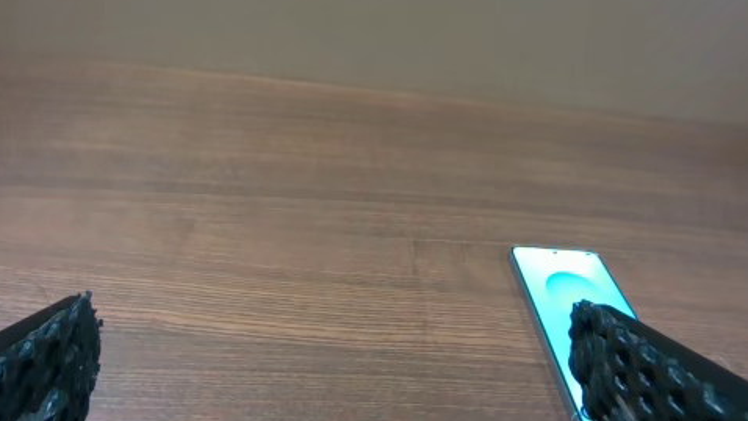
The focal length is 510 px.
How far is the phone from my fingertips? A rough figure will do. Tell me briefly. The phone sits 12 in from the gripper's fingertips.
